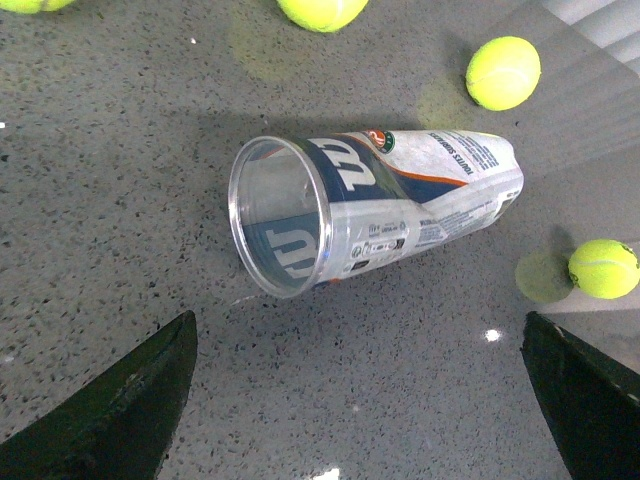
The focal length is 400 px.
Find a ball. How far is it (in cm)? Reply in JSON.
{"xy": [503, 70], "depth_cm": 36.8}
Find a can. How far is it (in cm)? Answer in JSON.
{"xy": [334, 207], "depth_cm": 16.1}
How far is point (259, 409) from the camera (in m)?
0.199
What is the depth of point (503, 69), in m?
0.368
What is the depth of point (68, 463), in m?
0.058
